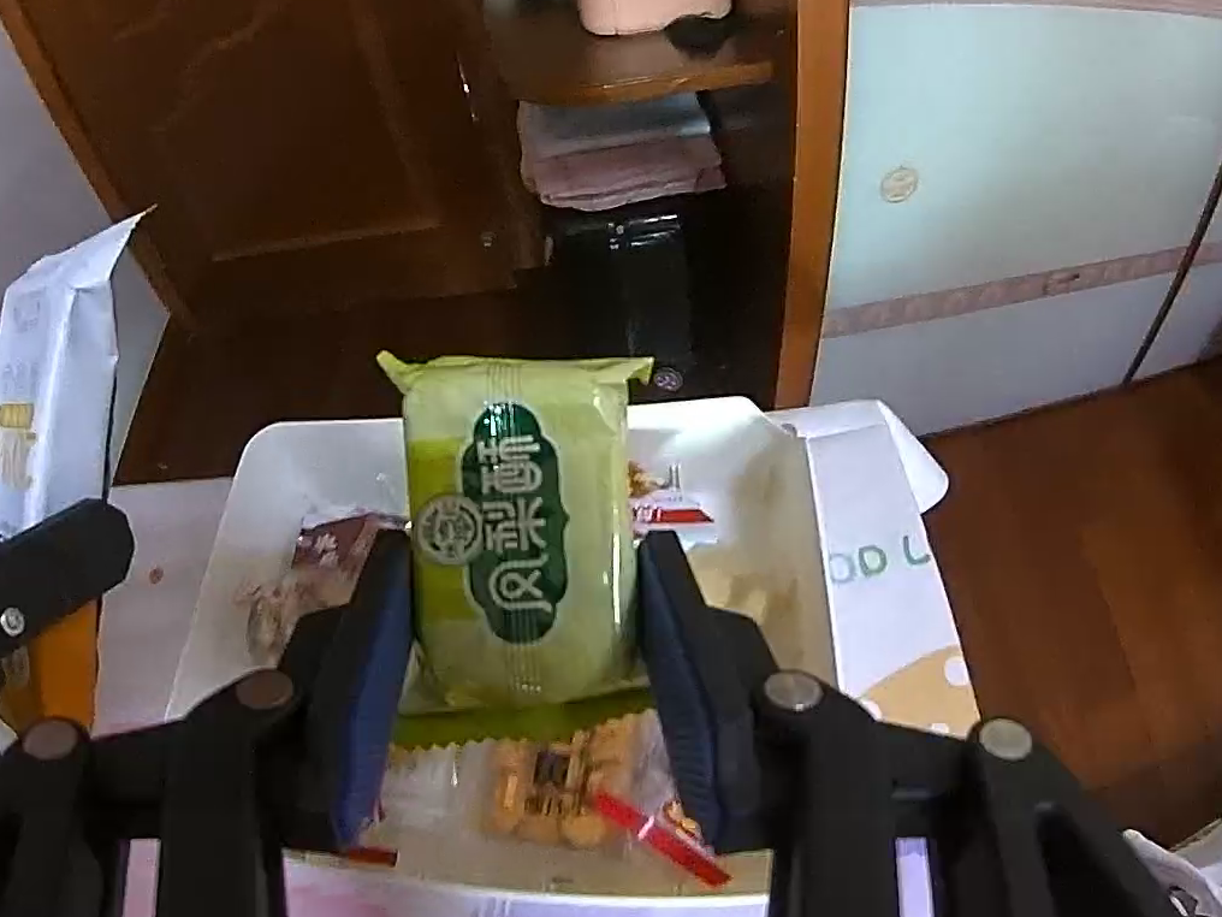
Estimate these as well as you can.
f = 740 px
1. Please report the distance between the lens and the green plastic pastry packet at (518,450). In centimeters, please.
Estimated at 11.7 cm.
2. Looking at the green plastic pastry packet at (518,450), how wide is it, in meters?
Around 0.035 m, I'd say.
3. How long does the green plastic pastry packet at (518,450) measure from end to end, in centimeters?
I'd guess 5.7 cm.
